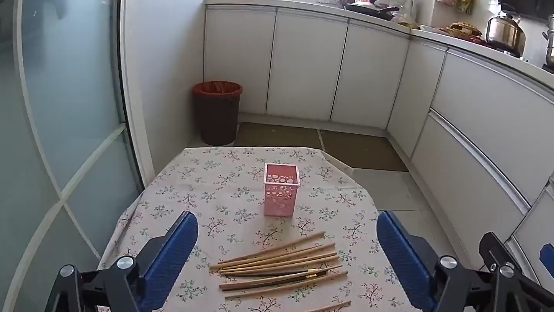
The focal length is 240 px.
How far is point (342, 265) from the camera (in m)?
0.43
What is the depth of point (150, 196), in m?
0.52
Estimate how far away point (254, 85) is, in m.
1.35
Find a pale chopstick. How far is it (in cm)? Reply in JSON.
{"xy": [347, 303], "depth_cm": 36.1}
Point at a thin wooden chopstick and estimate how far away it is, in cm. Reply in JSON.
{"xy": [262, 255], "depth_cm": 44.1}
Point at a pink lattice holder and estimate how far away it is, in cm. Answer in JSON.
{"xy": [281, 201], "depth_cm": 51.4}
